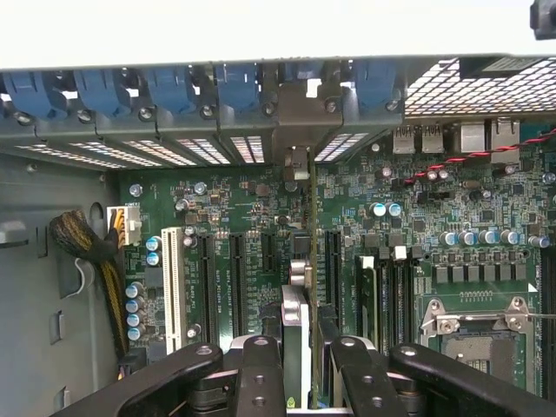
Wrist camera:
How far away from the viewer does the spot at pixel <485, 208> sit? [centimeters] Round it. approximately 22 cm
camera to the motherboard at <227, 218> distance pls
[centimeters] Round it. approximately 22 cm
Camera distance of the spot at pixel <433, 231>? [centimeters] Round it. approximately 22 cm
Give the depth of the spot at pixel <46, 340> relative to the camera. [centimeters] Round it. approximately 16 cm
